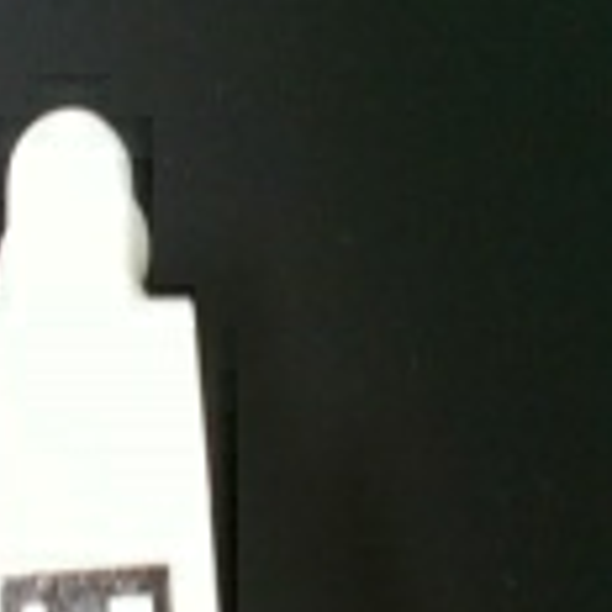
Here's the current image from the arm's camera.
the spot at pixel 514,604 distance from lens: 14.4 centimetres
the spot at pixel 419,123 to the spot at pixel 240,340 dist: 5.5 centimetres
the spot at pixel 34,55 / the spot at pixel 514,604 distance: 10.7 centimetres
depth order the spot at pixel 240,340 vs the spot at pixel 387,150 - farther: the spot at pixel 387,150
